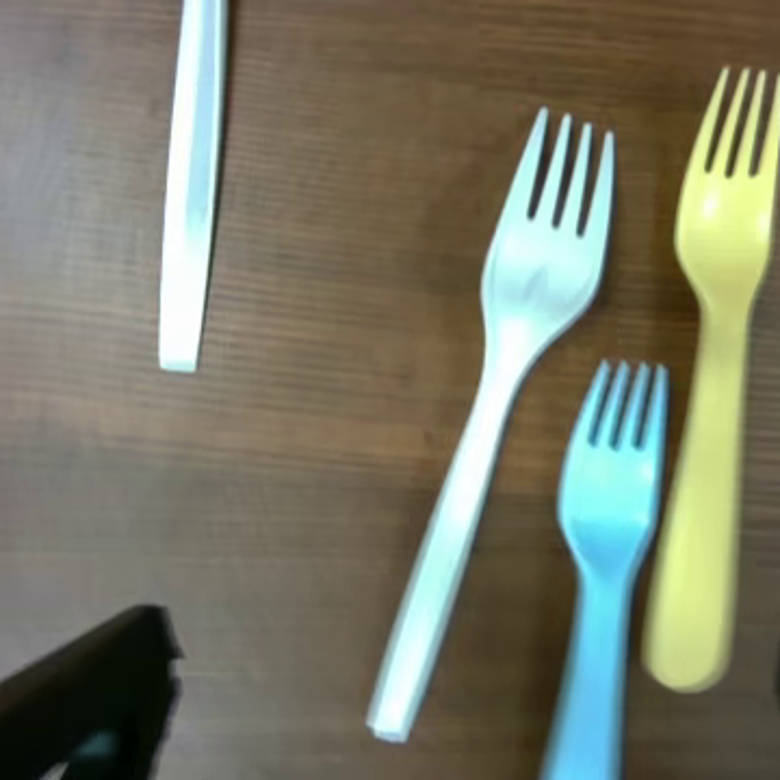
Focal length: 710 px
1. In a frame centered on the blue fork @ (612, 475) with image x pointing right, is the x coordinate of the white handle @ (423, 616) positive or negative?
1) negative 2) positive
1)
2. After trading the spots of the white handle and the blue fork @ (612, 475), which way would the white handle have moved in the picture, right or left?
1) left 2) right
2)
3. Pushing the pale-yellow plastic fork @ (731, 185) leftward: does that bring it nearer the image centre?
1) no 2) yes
2)
